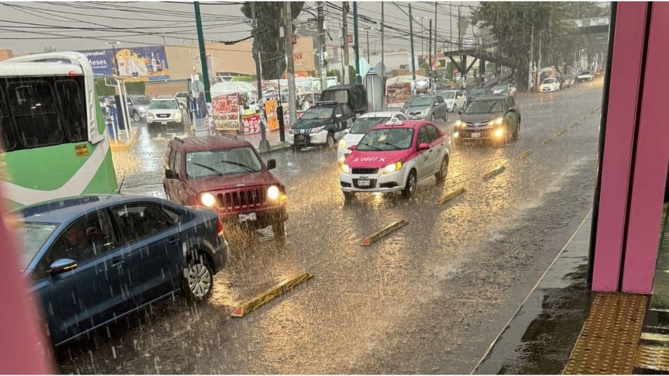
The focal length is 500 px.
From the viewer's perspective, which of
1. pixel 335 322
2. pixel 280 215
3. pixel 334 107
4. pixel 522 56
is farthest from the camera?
pixel 522 56

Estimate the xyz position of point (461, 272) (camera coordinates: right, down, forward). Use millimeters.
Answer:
(1793, 1193, 7090)

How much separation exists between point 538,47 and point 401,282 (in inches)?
2277

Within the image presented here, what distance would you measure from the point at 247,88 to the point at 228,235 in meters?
22.6

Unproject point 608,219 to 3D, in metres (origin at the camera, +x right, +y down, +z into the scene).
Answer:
(3.07, 0.36, 5.64)

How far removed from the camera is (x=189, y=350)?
5.24 meters

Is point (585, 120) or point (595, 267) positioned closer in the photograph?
point (595, 267)

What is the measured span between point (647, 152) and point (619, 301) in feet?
5.46

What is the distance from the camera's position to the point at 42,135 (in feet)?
30.3

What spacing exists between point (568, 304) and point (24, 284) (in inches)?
230

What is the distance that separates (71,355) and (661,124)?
6572 millimetres

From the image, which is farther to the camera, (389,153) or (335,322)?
(389,153)

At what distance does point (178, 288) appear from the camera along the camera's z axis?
20.4 feet

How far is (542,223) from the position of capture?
9258mm

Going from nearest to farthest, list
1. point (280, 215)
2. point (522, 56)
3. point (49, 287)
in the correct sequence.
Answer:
point (49, 287), point (280, 215), point (522, 56)

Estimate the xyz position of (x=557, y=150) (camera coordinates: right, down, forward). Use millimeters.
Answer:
(7653, -1301, 17234)

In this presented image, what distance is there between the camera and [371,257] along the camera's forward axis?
7.88 m

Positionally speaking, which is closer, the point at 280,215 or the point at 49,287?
the point at 49,287

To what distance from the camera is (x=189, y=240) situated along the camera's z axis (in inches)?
252

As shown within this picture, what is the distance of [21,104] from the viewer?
9.03 meters

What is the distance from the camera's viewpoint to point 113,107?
2752 cm

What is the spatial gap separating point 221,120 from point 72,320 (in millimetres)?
24405

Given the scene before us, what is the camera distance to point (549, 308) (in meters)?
5.63
